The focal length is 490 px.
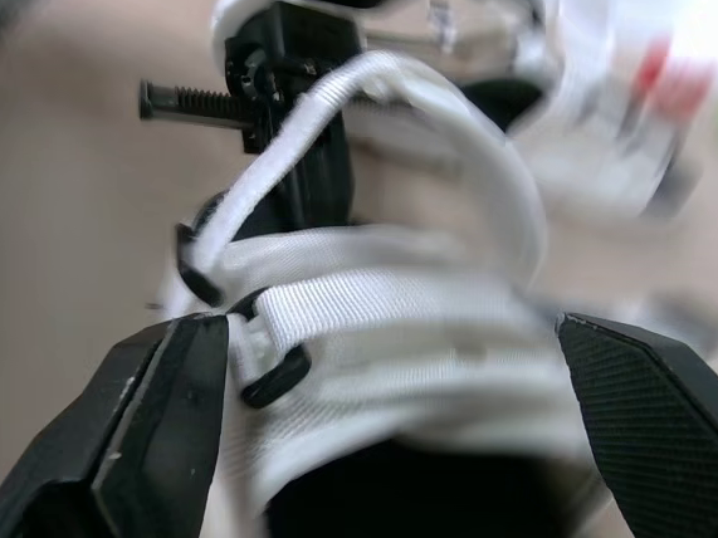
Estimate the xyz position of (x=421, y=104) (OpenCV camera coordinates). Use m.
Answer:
(0.016, -0.041, 0.125)

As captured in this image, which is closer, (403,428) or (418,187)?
(403,428)

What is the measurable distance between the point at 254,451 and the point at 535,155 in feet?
0.807

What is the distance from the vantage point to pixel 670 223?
0.340m

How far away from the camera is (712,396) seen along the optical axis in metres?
0.067

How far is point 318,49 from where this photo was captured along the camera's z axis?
0.614 feet

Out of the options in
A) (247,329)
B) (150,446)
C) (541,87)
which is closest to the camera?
(150,446)

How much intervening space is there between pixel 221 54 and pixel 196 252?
122 mm

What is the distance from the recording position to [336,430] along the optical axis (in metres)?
0.109

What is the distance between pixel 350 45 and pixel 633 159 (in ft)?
0.638

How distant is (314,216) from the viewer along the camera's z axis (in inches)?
6.91

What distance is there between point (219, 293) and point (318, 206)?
2.59 inches

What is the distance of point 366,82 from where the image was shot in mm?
123

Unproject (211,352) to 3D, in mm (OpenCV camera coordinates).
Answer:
(-26, 15, 86)

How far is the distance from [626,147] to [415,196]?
13.0 cm

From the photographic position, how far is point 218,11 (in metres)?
0.199

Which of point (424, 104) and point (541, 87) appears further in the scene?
point (541, 87)

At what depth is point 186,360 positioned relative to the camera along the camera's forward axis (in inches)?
2.87

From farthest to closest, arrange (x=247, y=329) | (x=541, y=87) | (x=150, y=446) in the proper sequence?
(x=541, y=87) → (x=247, y=329) → (x=150, y=446)

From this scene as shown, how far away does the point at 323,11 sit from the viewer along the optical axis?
193 mm

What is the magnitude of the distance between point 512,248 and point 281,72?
110mm

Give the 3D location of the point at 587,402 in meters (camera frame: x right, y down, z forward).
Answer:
(0.042, 0.025, 0.091)

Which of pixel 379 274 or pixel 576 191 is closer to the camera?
pixel 379 274
